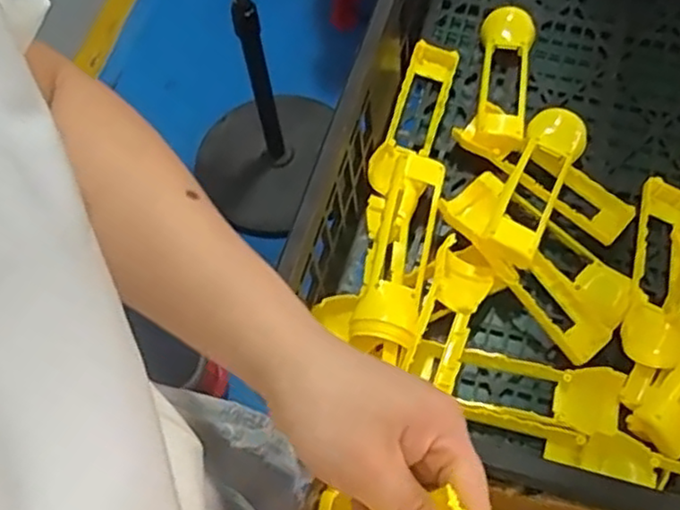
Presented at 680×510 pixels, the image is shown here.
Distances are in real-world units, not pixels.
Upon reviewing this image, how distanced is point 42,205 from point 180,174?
0.129 meters

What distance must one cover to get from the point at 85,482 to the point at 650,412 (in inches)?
14.61

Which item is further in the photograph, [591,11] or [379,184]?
[591,11]

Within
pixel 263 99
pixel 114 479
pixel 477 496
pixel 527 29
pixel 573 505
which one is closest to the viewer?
pixel 114 479

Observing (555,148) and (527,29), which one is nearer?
(555,148)

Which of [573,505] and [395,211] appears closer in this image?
[573,505]

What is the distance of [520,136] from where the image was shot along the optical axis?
587 millimetres

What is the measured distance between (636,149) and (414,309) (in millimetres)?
279

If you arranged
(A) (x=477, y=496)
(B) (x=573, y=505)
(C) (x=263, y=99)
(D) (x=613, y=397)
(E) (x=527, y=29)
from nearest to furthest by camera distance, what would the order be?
(A) (x=477, y=496)
(B) (x=573, y=505)
(D) (x=613, y=397)
(E) (x=527, y=29)
(C) (x=263, y=99)

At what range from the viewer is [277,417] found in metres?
0.293

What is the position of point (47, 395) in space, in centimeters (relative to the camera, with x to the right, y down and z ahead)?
(-9.3, 4.5, 22.2)

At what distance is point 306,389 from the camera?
28.4 cm

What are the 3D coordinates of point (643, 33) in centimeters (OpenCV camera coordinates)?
(30.5, -22.3, 67.6)

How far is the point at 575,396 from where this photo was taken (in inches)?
19.72

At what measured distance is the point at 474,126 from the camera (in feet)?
1.990

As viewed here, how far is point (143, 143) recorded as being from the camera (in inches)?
14.28

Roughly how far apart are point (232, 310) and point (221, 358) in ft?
0.076

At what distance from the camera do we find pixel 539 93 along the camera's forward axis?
2.132 ft

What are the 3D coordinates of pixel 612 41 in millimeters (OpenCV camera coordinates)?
(272, -213, 672)

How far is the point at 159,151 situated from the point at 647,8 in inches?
22.52

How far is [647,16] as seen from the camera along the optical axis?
2.292 feet

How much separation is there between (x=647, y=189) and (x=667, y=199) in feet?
0.062

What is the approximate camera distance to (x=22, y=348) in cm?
21.8
